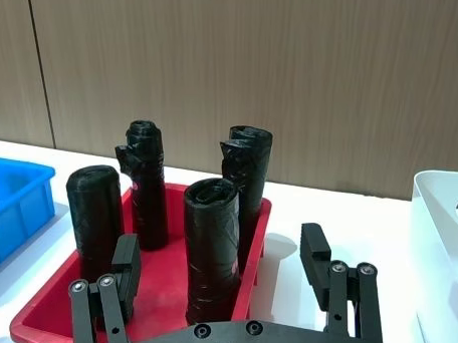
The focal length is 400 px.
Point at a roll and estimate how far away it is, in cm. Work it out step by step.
Location: (211, 227)
Edges: (186, 251), (237, 250)
Apparent size = √((237 - 186)² + (251 - 250)²) = 51 px
Actual size ≈ 4.1 cm
Depth = focal length · actual size / apparent size = 400 · 4.1 / 51 = 32.2 cm
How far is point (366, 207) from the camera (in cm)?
57.6
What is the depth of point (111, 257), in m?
0.357
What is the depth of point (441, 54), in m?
0.503
